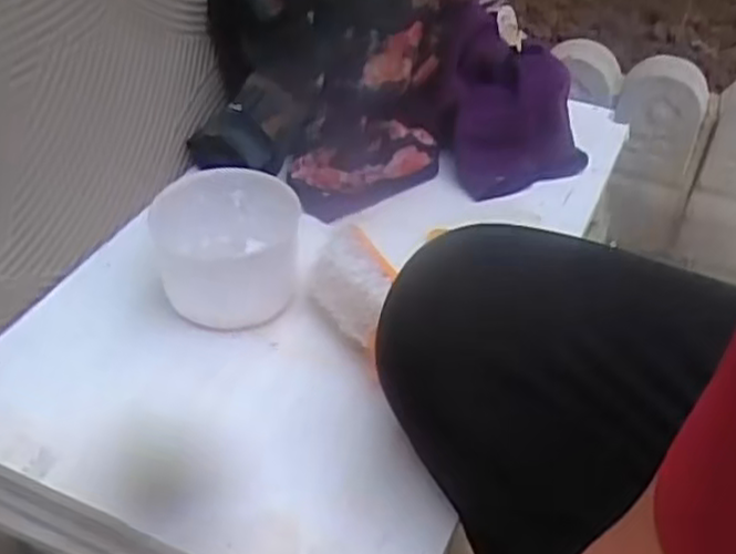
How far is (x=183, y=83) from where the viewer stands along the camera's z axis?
73.4 centimetres

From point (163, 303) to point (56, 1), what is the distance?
0.739ft

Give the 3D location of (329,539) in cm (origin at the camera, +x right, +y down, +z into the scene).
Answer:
(-2.2, 15.2, 47.5)

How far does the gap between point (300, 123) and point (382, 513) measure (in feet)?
1.26

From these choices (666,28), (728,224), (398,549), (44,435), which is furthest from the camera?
(666,28)

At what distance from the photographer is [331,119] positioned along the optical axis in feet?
2.52

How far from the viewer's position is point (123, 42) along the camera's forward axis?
2.139 feet

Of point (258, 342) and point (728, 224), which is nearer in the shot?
point (258, 342)

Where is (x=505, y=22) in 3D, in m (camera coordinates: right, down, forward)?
(0.118, -0.219, 0.711)

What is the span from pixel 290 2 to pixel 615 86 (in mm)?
415

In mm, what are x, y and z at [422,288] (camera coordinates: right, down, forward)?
(28, 6, 418)

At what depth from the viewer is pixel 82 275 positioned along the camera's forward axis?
0.63 meters

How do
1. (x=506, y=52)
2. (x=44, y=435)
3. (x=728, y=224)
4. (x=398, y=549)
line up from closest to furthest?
(x=398, y=549)
(x=44, y=435)
(x=506, y=52)
(x=728, y=224)

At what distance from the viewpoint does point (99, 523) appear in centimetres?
49.1

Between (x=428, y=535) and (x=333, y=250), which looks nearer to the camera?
(x=428, y=535)

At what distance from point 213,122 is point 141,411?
0.854 feet

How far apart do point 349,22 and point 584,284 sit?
0.45 metres

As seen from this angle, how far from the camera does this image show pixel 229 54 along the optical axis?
0.77 meters

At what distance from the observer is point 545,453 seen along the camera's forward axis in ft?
1.36

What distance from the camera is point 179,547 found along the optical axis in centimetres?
46.6

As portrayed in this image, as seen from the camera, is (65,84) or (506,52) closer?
(65,84)

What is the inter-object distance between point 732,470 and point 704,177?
0.77 metres

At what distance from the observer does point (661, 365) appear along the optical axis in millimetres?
409
